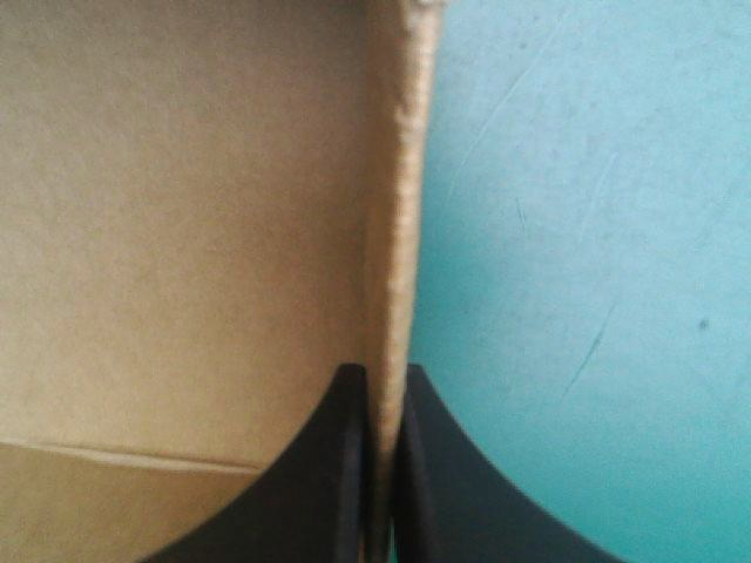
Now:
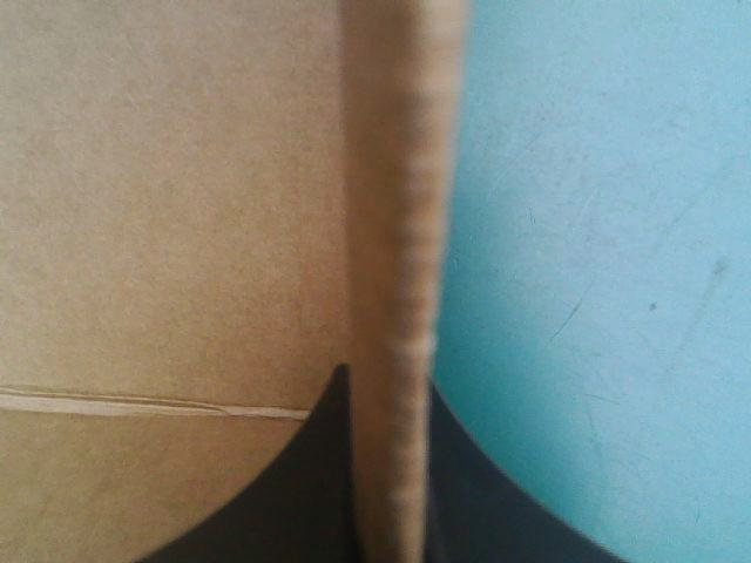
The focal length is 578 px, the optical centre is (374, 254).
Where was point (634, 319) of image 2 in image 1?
[679, 346]
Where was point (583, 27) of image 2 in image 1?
out of view
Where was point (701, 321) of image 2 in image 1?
out of view
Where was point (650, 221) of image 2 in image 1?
[695, 198]
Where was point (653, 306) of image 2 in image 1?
[703, 324]
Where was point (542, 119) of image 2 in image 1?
[521, 49]
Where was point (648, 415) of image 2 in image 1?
[703, 472]
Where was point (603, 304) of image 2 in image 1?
[635, 330]
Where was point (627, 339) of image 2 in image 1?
[670, 375]
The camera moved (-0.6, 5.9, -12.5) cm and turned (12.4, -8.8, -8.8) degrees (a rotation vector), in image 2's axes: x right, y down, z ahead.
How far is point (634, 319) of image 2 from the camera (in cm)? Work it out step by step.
In image 1: (679, 346)
Lens distortion: small
Without the rotation = (679, 346) rotated by (-12.4, 8.8, 8.8) degrees = (801, 562)
Disparity in y = 562 - 319 = 243 px
Pixels from centre = 562 - 254 = 308 px
Depth = (focal length * move down - pixels from centre * move ahead) / disparity = (578 * 5.9 - 308 * (-12.5)) / 243 = (3410.2 - (-3850)) / 243 = 7260.2 / 243 = 29.9 cm
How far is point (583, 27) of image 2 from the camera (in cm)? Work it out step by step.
In image 1: out of view, so can't triangulate
Depth ≈ 32.5 cm
